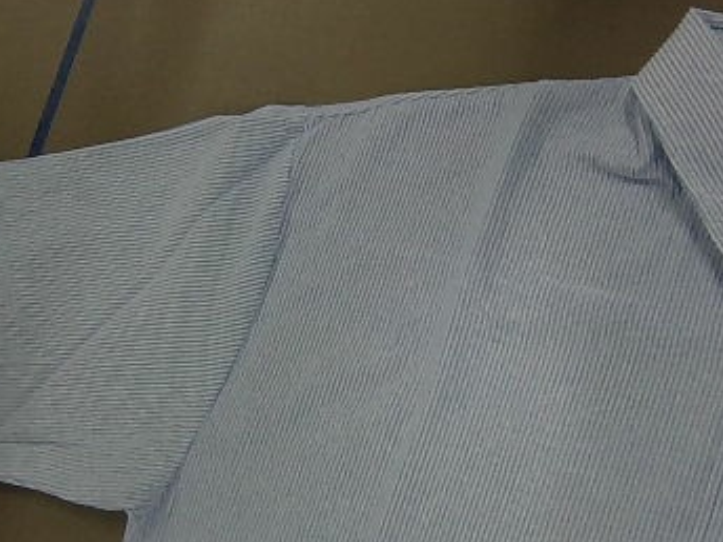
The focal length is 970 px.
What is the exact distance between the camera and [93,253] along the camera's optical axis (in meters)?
0.560

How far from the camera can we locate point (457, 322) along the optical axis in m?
0.445

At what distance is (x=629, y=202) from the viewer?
0.427 meters

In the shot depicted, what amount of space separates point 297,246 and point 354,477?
0.123 metres

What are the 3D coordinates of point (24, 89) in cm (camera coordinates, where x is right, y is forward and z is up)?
(-20.6, 62.2, 11.1)

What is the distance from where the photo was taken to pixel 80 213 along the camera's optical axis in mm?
572

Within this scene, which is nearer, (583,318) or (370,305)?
(583,318)

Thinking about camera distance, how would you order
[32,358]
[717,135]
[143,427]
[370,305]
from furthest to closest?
[32,358] → [143,427] → [370,305] → [717,135]

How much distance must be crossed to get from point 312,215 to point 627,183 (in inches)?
6.31

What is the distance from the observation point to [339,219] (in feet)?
1.614

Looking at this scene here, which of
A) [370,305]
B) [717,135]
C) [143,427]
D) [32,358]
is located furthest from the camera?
[32,358]

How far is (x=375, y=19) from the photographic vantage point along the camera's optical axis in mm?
515

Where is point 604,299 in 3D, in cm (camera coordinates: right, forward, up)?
(10.6, 41.7, -1.2)

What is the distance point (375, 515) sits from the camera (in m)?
0.437

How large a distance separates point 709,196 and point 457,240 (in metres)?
0.118

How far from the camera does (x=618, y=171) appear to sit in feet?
1.409

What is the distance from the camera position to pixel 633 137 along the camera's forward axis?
43.0cm

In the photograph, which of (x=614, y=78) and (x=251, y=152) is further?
(x=251, y=152)

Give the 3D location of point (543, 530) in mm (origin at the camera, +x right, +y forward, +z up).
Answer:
(77, 401, -110)

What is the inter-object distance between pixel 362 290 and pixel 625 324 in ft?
0.429

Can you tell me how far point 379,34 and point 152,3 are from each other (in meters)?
0.157

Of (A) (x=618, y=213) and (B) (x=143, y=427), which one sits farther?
(B) (x=143, y=427)

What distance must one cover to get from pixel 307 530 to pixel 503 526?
0.315 ft
